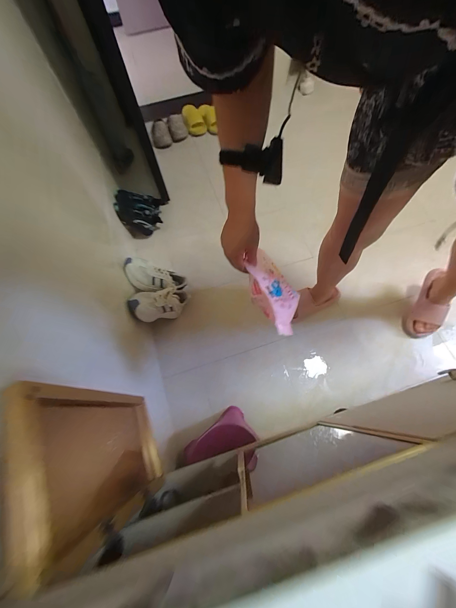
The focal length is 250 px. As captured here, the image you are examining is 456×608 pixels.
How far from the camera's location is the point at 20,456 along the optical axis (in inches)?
9.70

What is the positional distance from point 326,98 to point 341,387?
3.593ft

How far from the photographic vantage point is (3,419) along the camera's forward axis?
9.89 inches

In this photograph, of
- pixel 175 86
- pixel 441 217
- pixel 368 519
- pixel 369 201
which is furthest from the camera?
pixel 175 86

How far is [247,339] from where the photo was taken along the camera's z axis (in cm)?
103.2

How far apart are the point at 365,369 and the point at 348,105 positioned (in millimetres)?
1021

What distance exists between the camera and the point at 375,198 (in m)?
0.431

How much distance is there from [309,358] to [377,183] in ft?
2.178

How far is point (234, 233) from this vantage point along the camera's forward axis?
473mm

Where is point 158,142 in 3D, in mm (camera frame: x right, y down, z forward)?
(-378, -876, 1365)

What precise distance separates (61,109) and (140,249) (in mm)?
520

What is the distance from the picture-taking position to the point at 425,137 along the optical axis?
37.2 centimetres

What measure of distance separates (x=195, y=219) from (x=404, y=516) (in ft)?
4.491

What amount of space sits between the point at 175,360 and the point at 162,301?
0.826ft

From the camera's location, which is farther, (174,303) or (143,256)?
(143,256)

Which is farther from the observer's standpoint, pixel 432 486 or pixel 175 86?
pixel 175 86

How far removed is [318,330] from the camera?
98.8 cm

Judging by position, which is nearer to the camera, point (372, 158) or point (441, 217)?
point (372, 158)

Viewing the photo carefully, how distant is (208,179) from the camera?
1396 millimetres

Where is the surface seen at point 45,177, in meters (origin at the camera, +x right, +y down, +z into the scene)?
(-0.412, -0.286, 0.566)

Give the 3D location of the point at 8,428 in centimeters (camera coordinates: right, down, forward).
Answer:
(-21.9, 12.4, 25.1)

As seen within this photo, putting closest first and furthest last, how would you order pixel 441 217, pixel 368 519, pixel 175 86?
pixel 368 519
pixel 441 217
pixel 175 86

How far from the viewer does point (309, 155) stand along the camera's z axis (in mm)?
1042
